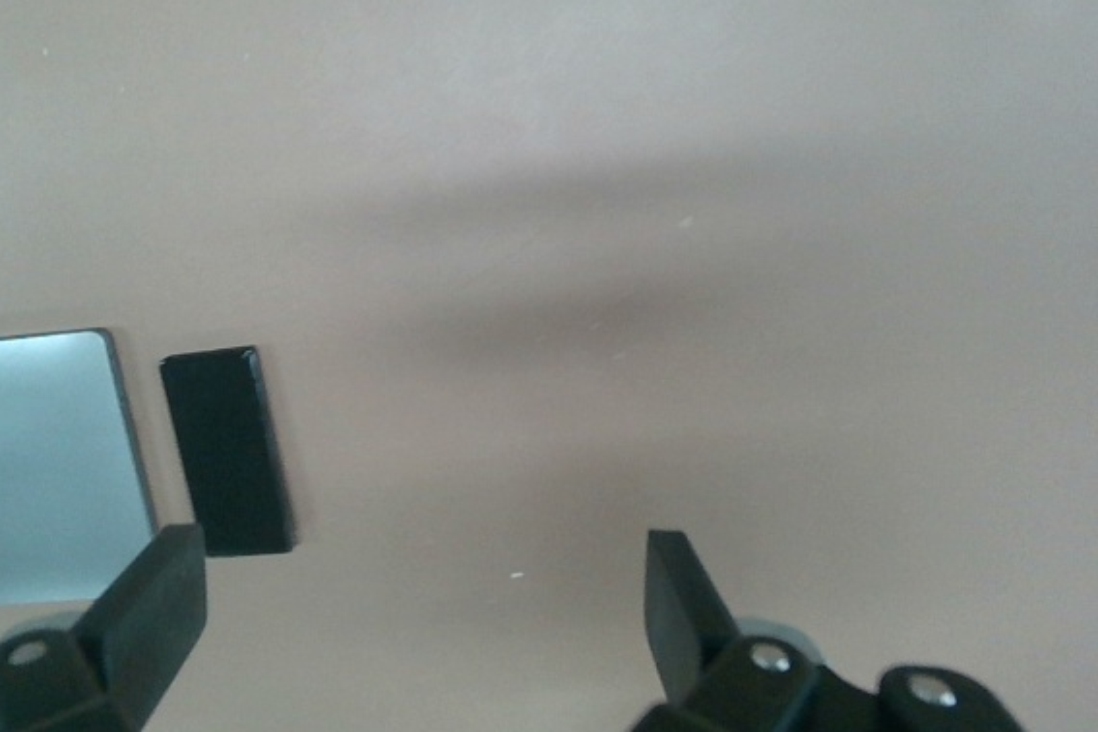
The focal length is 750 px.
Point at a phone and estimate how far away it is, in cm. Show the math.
Location: (229, 452)
Endpoints: (207, 351), (252, 554)
Size in pixels = √((252 - 207)² + (554 - 351)²) = 208 px
Real size ≈ 15.9 cm
Distance = focal length · real size / size in pixels = 750 · 15.9 / 208 = 57.3 cm
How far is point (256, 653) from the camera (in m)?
0.58
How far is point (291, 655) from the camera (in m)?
0.58
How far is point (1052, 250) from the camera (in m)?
0.47
